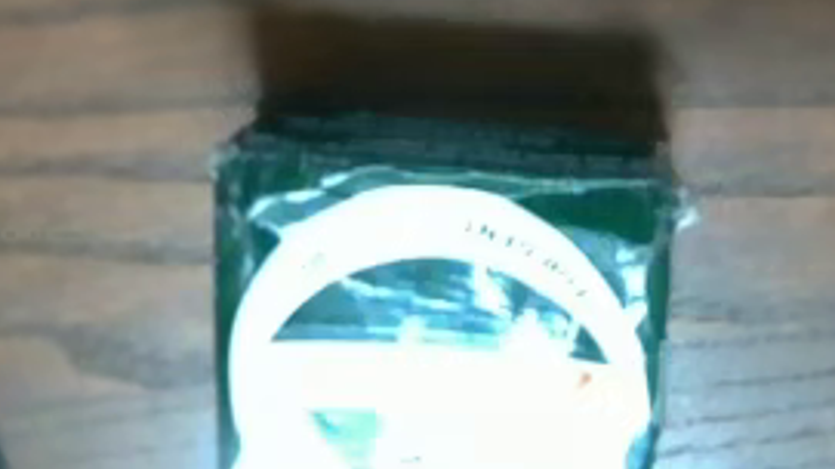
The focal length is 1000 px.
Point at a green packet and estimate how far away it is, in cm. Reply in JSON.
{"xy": [435, 248], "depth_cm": 13.2}
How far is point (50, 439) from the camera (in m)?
0.17
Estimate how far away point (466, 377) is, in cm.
13.4
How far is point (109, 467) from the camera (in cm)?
17.0
